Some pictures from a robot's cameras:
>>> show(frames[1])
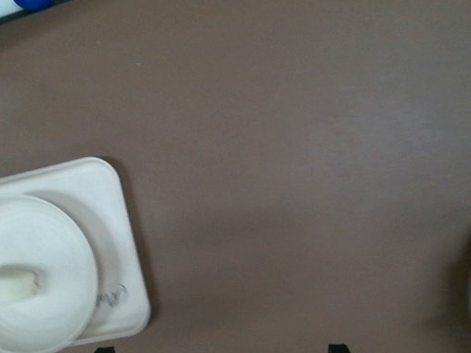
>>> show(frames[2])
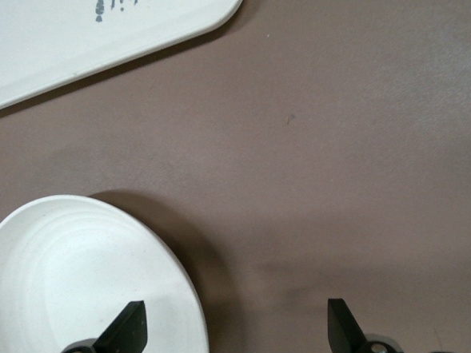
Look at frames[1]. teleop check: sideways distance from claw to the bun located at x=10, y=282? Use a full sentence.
Measured left/right from the fingertips, the bun located at x=10, y=282 sits 0.266m left.
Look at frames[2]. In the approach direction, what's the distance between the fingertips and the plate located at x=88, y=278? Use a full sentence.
The forward distance from the fingertips along the approach axis to the plate located at x=88, y=278 is 0.065m.
